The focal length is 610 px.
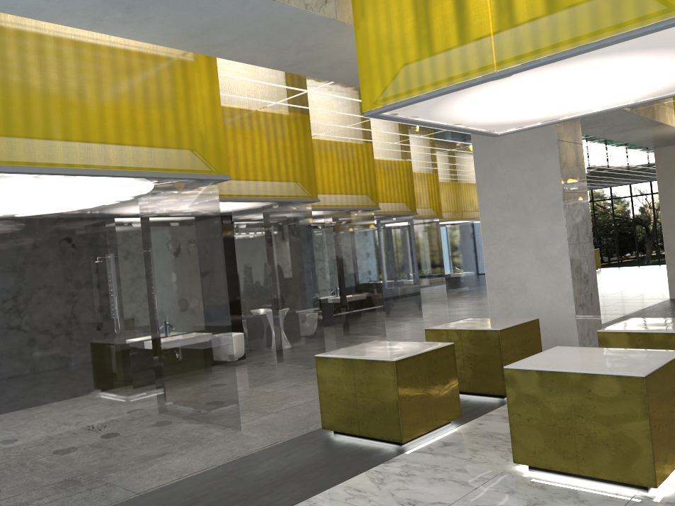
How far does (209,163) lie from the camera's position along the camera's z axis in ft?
29.4

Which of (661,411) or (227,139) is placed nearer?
(661,411)

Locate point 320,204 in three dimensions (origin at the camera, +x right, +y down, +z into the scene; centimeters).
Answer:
(-49, -135, 1706)

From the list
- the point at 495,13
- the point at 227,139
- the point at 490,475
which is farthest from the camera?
the point at 227,139

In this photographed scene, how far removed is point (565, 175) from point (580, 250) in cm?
151

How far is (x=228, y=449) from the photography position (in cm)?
822

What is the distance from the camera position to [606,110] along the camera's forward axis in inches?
360

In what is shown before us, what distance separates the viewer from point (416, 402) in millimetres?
8345

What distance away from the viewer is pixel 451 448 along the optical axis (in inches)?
319

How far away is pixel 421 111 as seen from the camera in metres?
7.65

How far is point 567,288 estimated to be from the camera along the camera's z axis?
1291 cm

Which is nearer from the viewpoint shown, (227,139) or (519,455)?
(519,455)

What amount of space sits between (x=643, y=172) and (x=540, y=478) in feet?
125

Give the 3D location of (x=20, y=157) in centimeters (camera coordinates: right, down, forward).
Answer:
(-369, -115, 656)

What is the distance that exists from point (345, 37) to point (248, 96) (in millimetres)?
4311

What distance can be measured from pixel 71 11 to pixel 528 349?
8.90m

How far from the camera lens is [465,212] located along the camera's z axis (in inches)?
1347

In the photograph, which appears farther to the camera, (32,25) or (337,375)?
(337,375)

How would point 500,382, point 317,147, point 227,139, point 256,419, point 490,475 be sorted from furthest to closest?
point 317,147
point 227,139
point 500,382
point 256,419
point 490,475

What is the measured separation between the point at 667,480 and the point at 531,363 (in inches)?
62.5

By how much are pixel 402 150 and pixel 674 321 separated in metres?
12.6

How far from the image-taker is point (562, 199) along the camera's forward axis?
1288 centimetres

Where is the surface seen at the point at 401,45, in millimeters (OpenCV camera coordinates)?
(665, -2288, 7058)
